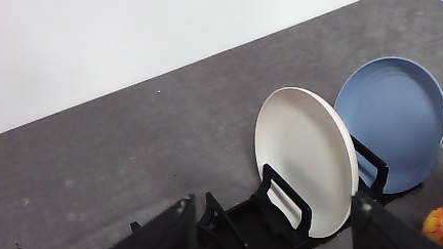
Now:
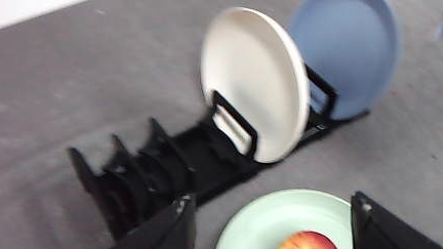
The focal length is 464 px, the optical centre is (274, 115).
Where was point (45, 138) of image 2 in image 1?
[108, 213]
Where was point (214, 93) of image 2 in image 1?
[265, 167]
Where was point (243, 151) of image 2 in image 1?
[295, 225]
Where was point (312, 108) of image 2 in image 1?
[362, 181]
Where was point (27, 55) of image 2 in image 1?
[93, 134]
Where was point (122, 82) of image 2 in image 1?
[179, 157]
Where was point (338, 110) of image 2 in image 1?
[390, 183]
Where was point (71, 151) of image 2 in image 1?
[132, 225]
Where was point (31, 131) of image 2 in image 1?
[95, 206]
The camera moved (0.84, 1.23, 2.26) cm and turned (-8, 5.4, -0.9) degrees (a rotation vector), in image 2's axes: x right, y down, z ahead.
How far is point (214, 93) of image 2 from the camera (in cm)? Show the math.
Same point in image 1: (265, 167)
Lens distortion: small
Without the rotation = (265, 167) rotated by (8, -5.4, 0.9) degrees = (221, 102)
Disparity in y = 102 - 93 = 9 px, too small to triangulate
Estimated depth ≈ 62.7 cm
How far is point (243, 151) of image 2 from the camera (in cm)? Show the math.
Same point in image 1: (295, 225)
Lens distortion: small
Without the rotation = (295, 225) rotated by (8, -5.4, 0.9) degrees = (250, 158)
Disparity in x = 250 - 243 = 7 px, too small to triangulate
Estimated depth ≈ 62.5 cm
